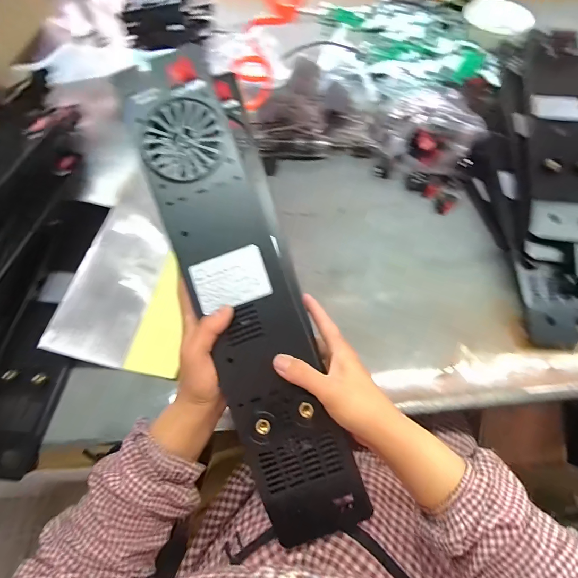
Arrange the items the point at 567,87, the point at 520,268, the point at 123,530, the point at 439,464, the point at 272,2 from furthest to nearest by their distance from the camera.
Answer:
the point at 567,87
the point at 520,268
the point at 272,2
the point at 123,530
the point at 439,464

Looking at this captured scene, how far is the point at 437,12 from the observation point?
0.849m

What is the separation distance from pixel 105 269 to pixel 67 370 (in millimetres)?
153

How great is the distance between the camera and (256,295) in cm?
32.8

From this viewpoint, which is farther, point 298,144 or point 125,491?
point 298,144

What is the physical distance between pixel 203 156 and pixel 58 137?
1.019ft

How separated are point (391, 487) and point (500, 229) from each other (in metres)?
0.427

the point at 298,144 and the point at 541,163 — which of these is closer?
the point at 541,163

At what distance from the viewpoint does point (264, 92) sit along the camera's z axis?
54.1cm

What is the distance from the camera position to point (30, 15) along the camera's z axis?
810mm

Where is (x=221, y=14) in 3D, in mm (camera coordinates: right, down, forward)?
(-159, -650, 795)

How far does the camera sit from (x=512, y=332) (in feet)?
1.654

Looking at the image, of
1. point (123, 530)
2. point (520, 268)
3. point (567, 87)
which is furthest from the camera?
point (567, 87)

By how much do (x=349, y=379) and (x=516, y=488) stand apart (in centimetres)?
16.3

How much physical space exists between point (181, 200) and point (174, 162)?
1.53 inches

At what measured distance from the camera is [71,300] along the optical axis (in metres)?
0.465

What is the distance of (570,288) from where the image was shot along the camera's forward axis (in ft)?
1.608

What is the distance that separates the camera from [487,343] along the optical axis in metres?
0.505

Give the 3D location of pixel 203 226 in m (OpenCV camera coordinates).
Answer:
(-0.086, -0.063, 0.335)

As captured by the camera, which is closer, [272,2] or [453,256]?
[272,2]

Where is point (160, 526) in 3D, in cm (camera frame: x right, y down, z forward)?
(-13.2, 24.3, 34.5)

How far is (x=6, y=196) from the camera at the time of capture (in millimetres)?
448

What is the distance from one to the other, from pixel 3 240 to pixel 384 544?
60.6 centimetres
